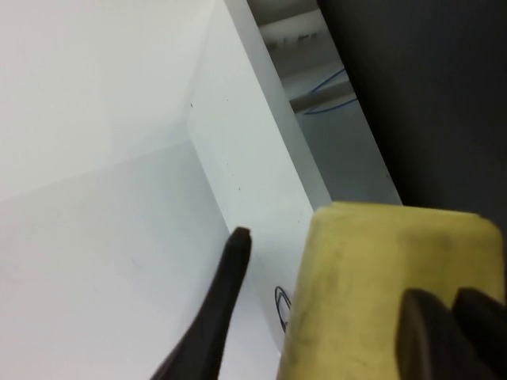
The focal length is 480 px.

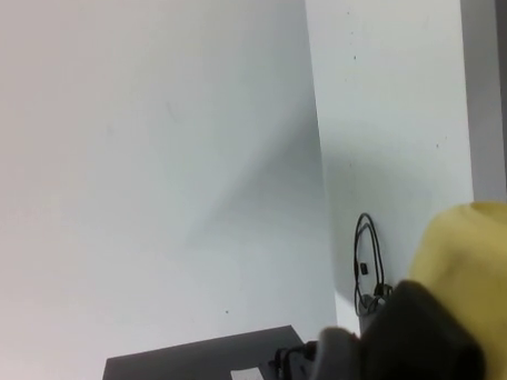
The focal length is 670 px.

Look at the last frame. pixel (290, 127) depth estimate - 1.35 m
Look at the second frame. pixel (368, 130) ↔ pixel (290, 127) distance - 0.43 m
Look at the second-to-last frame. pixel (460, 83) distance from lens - 0.48 m
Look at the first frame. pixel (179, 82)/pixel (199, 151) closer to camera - pixel (179, 82)
